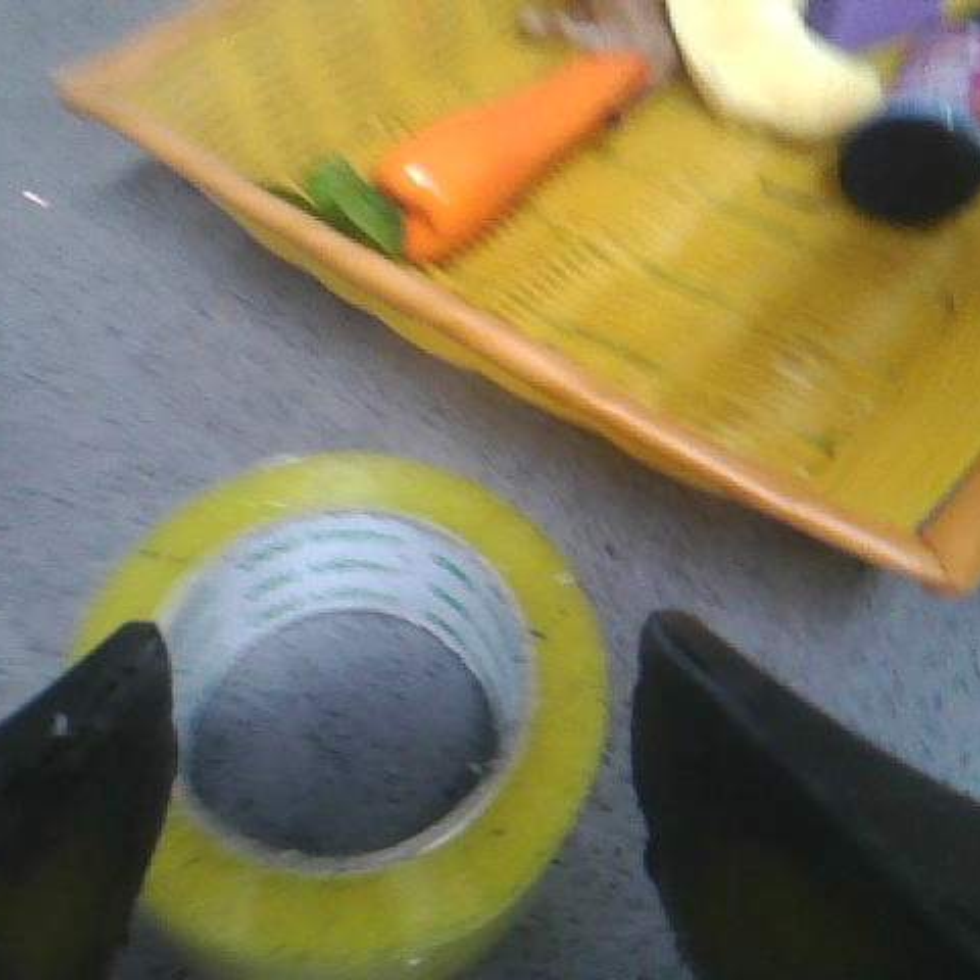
Which is farther from the robot gripper's fingertips: the banana near (764, 72), or the yellow basket near (815, 362)? Format: JSON
Answer: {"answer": "banana"}
Moving the banana near (764, 72) so it sits at the wide yellow tape roll near (288, 542): farther from the camera, or closer to the camera? Format: JSON
Answer: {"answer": "closer"}
Holding the wide yellow tape roll near (288, 542) in place, does the gripper have to shift left to align with it horizontally? Format: JSON
Answer: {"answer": true}
Toward the yellow basket near (815, 362), does the wide yellow tape roll near (288, 542) need to move up or down in the image? Format: JSON
Answer: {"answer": "up"}
